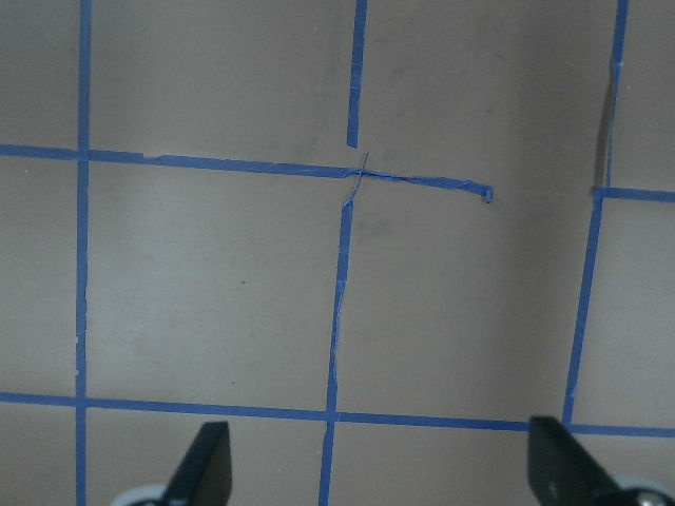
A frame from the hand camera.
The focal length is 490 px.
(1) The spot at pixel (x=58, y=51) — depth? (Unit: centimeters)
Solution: Maybe 43.3 centimeters.
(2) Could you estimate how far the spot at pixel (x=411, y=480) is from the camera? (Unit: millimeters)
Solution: Its depth is about 497 millimeters.
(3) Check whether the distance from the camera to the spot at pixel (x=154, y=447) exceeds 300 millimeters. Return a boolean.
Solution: True
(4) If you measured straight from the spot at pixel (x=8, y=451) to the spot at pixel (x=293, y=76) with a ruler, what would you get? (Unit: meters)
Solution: approx 0.458 meters
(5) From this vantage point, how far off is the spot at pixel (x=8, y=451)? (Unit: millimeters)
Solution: Estimated at 480 millimeters.
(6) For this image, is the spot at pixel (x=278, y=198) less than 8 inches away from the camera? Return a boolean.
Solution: False
